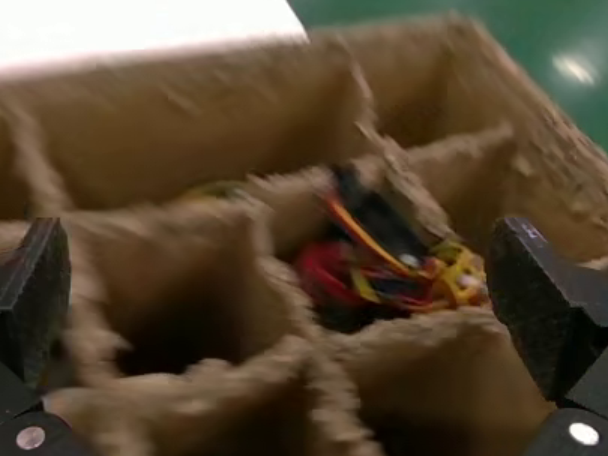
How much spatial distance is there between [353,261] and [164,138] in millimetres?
137

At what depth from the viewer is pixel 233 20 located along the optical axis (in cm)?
77.0

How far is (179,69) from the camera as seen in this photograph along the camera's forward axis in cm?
35.1

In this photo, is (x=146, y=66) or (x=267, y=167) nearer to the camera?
(x=146, y=66)

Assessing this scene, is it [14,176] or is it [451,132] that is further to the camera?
[451,132]

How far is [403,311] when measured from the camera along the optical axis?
32.9 cm

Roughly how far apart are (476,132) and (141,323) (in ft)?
0.79

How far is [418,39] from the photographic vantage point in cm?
41.0

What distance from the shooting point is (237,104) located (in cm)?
38.9

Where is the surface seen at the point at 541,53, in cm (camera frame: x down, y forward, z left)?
(-49.6, 190.8, -66.3)

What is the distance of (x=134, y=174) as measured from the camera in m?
0.40

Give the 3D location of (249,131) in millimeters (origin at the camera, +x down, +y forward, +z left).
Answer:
(-61, 411, 35)

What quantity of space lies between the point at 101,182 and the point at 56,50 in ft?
1.15

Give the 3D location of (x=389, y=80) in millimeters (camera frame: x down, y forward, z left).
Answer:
(-95, 426, -54)

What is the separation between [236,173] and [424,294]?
166 millimetres

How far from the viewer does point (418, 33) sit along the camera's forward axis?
1.333 ft

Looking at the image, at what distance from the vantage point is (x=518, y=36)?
1.93 m

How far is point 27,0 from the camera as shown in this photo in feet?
2.32

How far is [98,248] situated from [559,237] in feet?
0.85

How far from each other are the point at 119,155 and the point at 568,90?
169.3cm
